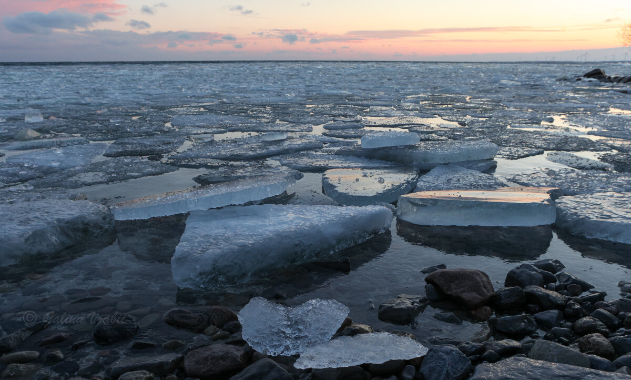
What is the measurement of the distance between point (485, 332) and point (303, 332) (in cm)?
54

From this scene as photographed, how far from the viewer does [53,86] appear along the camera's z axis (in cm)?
1276

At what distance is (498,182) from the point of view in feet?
8.86

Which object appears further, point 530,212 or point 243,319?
point 530,212

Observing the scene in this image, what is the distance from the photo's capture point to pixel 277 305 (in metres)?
1.33

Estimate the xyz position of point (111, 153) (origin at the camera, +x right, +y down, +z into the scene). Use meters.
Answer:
(-1.80, -0.32, 3.66)

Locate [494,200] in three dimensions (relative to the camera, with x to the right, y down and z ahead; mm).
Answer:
(902, 54, 2107)

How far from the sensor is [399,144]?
3.50 meters

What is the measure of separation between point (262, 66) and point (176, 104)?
3803 centimetres

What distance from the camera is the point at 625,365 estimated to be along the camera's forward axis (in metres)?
1.03

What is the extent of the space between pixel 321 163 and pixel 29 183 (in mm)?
1998

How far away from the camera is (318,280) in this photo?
5.11ft

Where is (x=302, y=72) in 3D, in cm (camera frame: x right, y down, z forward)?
(-81, -713, 2528)

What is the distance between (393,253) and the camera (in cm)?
178

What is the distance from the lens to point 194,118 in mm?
5852

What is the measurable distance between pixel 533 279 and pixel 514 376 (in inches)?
24.5

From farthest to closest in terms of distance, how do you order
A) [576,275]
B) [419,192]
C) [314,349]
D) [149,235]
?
[419,192]
[149,235]
[576,275]
[314,349]

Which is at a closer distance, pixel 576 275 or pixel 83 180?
pixel 576 275

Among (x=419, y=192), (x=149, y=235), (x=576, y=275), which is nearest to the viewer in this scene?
(x=576, y=275)

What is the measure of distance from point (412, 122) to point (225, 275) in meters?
4.41

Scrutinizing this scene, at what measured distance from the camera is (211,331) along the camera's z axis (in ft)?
4.06

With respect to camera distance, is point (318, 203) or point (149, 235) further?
point (318, 203)

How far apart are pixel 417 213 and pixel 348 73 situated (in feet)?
76.6
